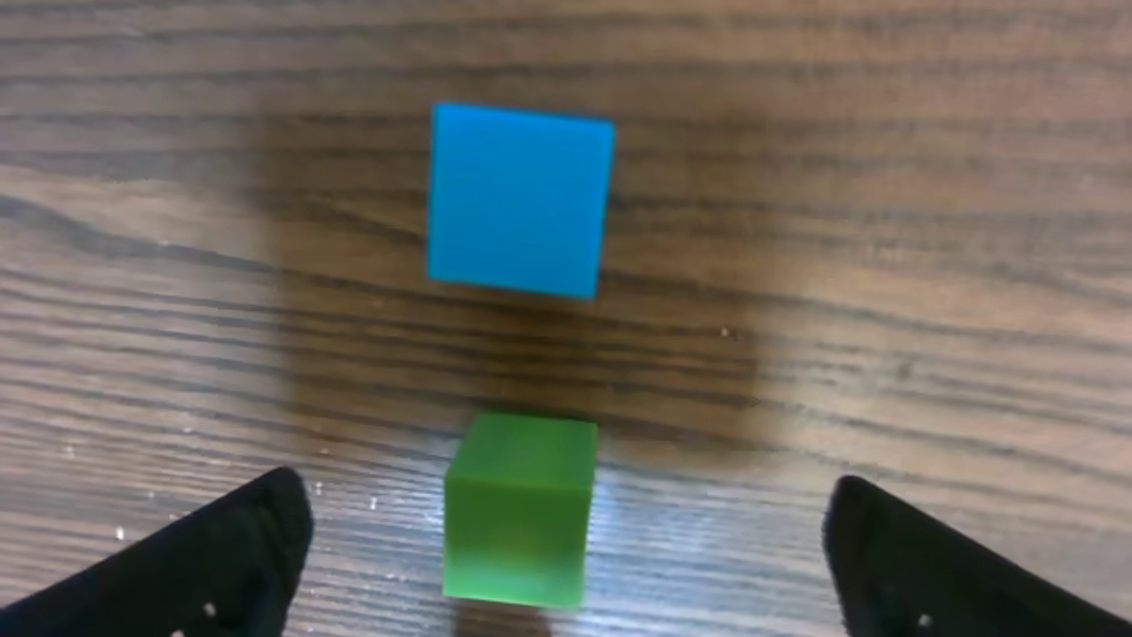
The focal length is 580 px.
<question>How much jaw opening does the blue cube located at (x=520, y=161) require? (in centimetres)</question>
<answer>Somewhere near 2.7 centimetres.</answer>
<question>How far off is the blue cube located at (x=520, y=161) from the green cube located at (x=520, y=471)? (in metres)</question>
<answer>approx 0.053 metres</answer>
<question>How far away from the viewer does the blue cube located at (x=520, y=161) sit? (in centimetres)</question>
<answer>It's roughly 8.8 centimetres from the lens.</answer>
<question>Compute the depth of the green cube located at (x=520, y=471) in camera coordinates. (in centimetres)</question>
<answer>Around 10.4 centimetres.</answer>
